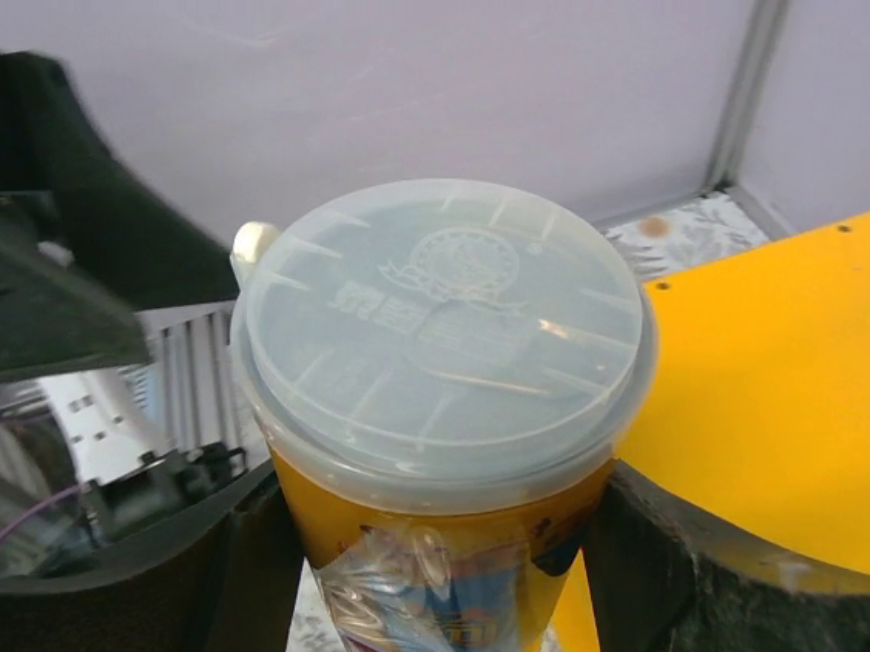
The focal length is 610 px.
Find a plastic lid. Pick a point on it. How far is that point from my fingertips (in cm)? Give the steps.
Where the fingertips would meet: at (445, 452), depth ~ 14.9 cm
Plastic lid: at (445, 327), depth ~ 8.6 cm
Forward = object depth - fingertip depth = 8.6 - 14.9 = -6.3 cm
Right of the fingertips ~ 0.0 cm
Down from the fingertips ~ -2.6 cm
Total distance = sqrt(forward**2 + right**2 + down**2) = sqrt((-6.3)**2 + 0.0**2 + (-2.6)**2) = 6.8 cm
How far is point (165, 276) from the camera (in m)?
0.242
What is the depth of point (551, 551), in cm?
9.9
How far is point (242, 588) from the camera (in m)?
0.097
